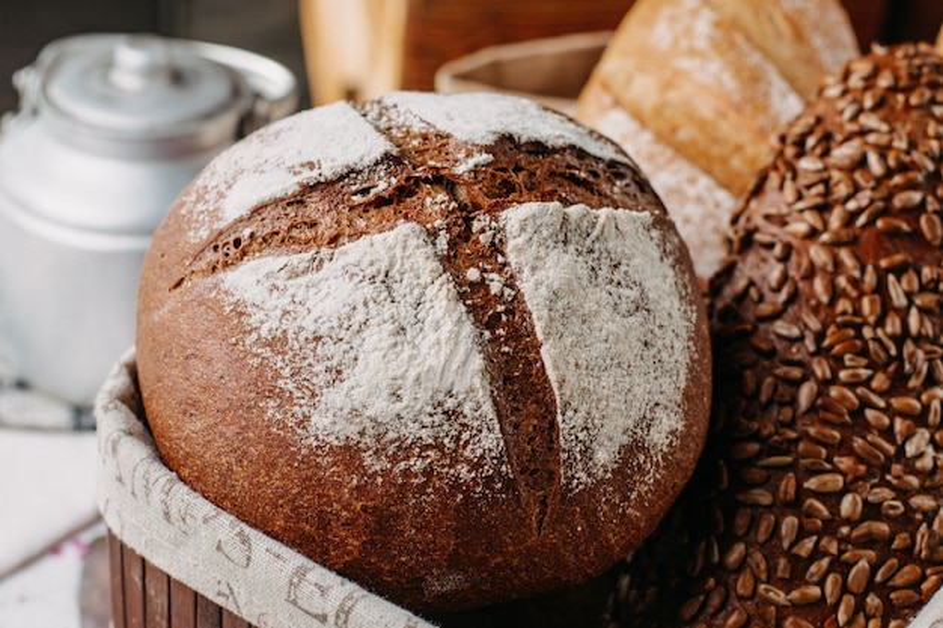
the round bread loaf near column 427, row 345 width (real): 19.2 centimetres
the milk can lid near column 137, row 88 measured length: 9.9 centimetres
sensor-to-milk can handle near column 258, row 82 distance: 90.6 centimetres
